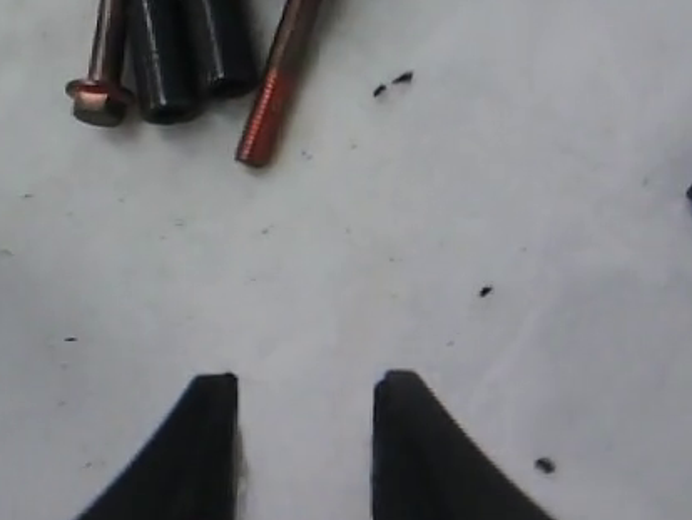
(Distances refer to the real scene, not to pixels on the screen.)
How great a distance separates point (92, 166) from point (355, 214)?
3.16 inches

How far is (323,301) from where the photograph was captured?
215 mm

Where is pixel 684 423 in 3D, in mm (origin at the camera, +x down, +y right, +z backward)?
(36, 76, -194)

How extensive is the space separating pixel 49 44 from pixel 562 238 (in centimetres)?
15.8

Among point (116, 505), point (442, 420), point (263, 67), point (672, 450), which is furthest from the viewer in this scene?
point (263, 67)

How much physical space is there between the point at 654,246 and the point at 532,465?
0.193 feet

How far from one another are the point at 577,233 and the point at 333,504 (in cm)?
9.1

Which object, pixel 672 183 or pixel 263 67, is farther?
pixel 263 67

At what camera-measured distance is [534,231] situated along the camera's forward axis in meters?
0.20

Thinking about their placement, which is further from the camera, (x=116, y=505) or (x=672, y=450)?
(x=672, y=450)

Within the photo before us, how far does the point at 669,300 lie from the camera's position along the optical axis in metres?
0.20

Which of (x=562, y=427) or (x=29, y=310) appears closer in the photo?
(x=562, y=427)

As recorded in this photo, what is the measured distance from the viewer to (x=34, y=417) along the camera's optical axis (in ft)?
0.77

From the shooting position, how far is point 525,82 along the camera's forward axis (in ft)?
0.67

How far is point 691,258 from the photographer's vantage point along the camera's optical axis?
19.4cm

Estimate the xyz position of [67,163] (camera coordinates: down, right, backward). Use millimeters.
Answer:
(-28, -82, -236)

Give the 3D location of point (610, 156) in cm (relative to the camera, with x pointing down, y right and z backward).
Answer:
(-2.5, 6.3, -19.9)

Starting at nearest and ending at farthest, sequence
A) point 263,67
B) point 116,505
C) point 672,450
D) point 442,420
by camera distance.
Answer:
point 116,505, point 442,420, point 672,450, point 263,67

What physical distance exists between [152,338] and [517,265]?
0.329ft

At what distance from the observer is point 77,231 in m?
0.23

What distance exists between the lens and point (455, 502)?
0.08 m

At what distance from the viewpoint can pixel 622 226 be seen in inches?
7.79

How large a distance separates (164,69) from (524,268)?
4.19 inches
